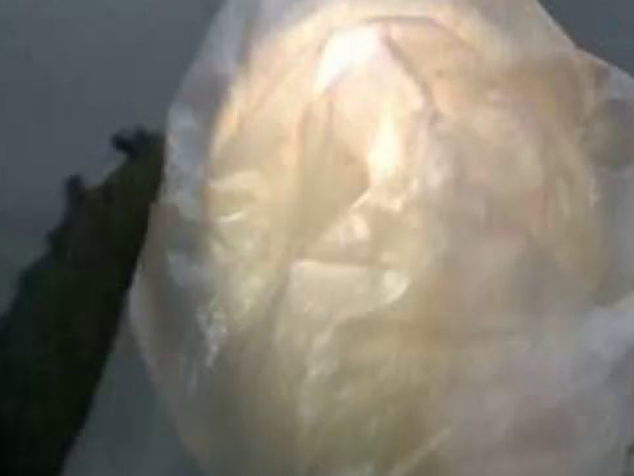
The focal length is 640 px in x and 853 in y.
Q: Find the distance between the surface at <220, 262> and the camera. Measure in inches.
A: Approx. 4.4 inches
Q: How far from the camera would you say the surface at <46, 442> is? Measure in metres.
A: Approx. 0.092 metres
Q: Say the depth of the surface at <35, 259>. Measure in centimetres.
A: Approx. 8.9 centimetres
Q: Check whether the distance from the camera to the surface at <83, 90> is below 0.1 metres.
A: No
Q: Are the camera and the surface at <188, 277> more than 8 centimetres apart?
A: Yes
